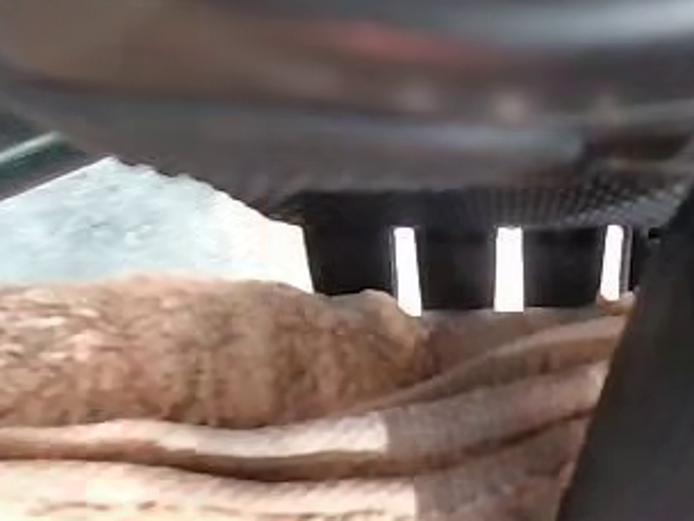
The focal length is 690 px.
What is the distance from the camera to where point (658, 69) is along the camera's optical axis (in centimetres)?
5.1

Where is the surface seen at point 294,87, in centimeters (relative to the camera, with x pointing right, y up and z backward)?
(-0.4, 1.3, -5.9)

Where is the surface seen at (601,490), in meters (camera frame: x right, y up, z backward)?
(0.024, -0.022, -0.060)

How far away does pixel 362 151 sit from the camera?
64mm

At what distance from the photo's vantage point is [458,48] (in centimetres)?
5.3

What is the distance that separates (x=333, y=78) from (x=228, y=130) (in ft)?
0.039

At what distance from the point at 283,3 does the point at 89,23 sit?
0.014m

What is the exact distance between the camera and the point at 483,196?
79 mm

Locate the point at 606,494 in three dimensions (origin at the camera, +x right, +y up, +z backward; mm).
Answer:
(24, -22, -59)

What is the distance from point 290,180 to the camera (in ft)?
0.235

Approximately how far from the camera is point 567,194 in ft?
0.240

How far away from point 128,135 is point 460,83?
0.030m

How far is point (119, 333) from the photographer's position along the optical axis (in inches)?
3.51

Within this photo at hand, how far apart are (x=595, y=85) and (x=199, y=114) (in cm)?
3.2

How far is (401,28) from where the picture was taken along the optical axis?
5.3 cm

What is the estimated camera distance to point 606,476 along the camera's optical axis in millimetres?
60
